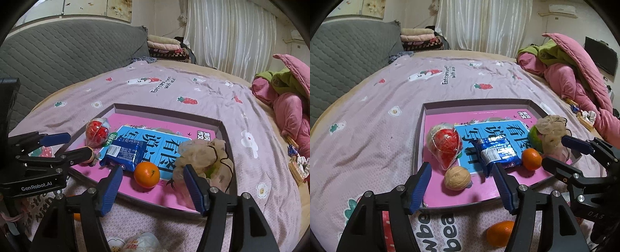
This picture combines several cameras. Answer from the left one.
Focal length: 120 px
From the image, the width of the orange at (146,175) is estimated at 0.036 metres.
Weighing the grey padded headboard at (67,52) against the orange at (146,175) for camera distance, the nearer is the orange.
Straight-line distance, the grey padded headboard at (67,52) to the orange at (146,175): 0.897 metres.
